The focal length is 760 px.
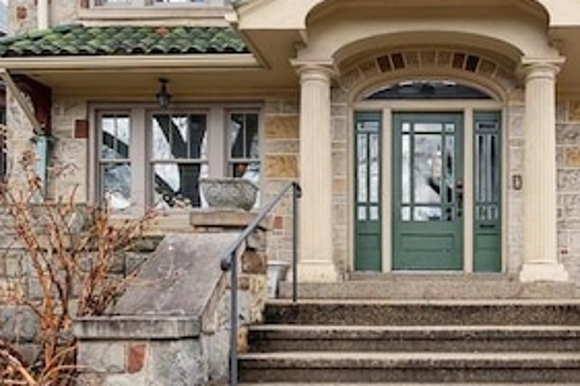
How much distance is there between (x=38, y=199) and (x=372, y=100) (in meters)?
4.02

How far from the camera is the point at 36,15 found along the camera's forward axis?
982cm

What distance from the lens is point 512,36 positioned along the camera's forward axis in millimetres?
7464

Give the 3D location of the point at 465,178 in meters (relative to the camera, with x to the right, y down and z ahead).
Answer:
(2.01, -0.16, 8.57)

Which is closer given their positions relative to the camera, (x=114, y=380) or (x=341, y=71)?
(x=114, y=380)

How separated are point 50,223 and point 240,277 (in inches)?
54.0

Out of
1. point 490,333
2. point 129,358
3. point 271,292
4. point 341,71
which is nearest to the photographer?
point 129,358

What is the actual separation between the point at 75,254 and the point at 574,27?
4762 millimetres

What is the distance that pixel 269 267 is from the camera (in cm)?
741

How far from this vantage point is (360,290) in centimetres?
768

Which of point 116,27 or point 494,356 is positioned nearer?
point 494,356

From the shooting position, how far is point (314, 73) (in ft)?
25.7

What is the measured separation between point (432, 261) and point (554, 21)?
314cm

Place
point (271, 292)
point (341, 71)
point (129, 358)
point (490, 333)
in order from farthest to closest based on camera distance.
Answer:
point (341, 71), point (271, 292), point (490, 333), point (129, 358)

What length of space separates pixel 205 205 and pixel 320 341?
147cm

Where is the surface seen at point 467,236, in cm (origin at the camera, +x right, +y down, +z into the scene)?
(202, 50, 857)

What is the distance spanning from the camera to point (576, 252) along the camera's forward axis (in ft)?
27.8

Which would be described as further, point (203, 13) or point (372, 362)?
point (203, 13)

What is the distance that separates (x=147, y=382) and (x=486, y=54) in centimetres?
528

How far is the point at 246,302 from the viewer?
6.11m

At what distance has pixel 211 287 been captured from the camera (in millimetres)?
5187

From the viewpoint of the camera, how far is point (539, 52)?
7.38m

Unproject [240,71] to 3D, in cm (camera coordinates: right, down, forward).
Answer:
(-54, -139, 876)
